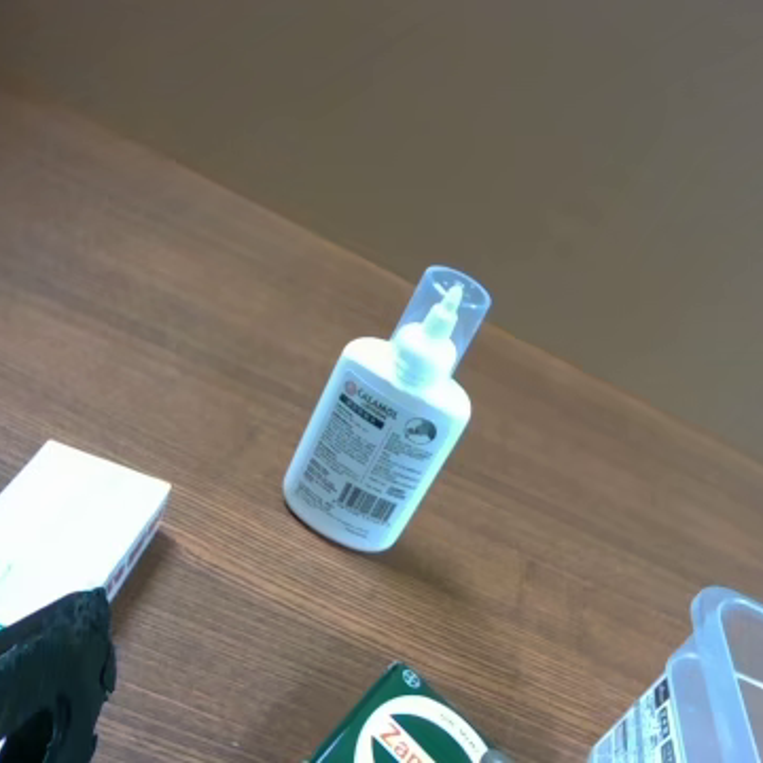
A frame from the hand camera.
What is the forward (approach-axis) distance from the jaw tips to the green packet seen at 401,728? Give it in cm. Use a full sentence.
The along-axis distance from the fingertips to the green packet seen at 401,728 works out to 9.1 centimetres.

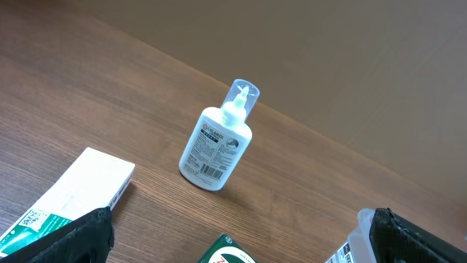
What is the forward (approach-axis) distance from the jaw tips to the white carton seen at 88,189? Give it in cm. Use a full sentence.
The along-axis distance from the fingertips to the white carton seen at 88,189 works out to 11.4 centimetres.

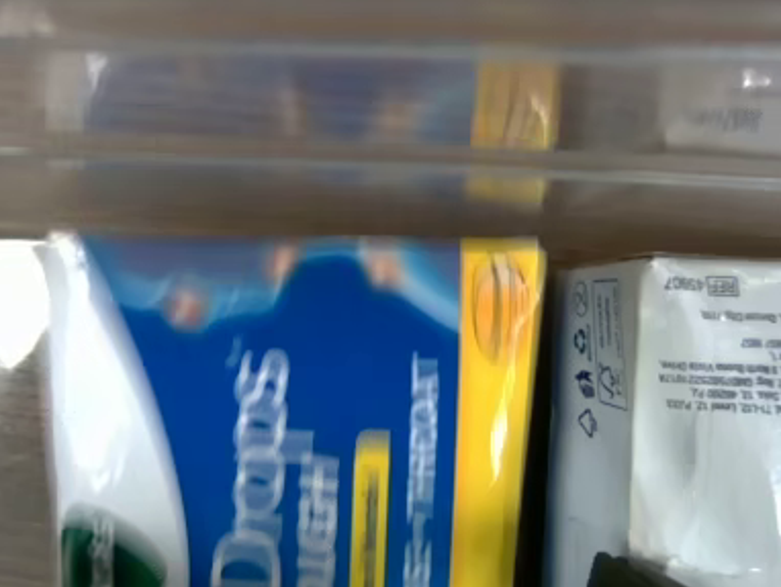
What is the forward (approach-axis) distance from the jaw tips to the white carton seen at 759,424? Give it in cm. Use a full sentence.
The along-axis distance from the fingertips to the white carton seen at 759,424 works out to 1.1 centimetres.

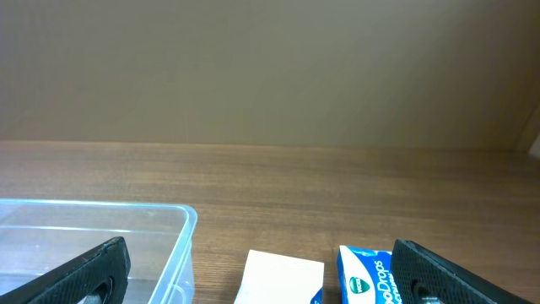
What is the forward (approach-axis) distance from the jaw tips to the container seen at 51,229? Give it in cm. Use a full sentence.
The along-axis distance from the fingertips to the container seen at 51,229 works out to 16.9 centimetres.

